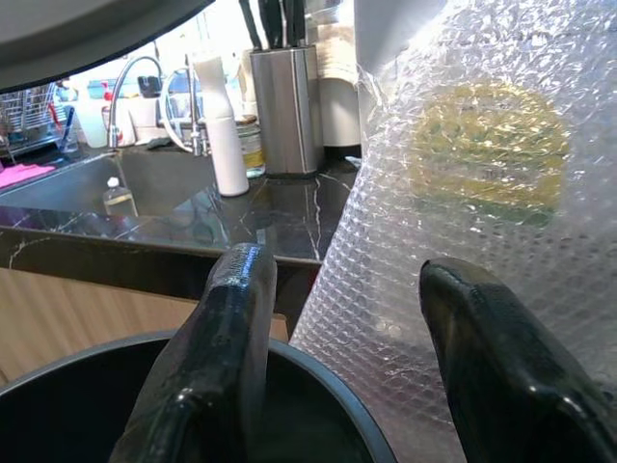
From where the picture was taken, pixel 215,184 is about 32.9 inches away.
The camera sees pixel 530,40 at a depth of 6.6 inches.
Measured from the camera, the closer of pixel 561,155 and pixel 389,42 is pixel 561,155.
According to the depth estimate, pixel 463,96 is 7.4 inches from the camera.
